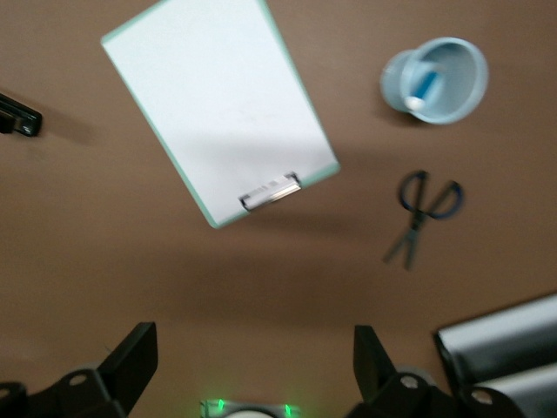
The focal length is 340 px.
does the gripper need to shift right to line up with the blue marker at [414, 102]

Yes.

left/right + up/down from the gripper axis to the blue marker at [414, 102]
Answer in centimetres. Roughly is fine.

16 cm to the right, 15 cm up.

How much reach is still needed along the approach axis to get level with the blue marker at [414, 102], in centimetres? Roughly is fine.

22 cm.

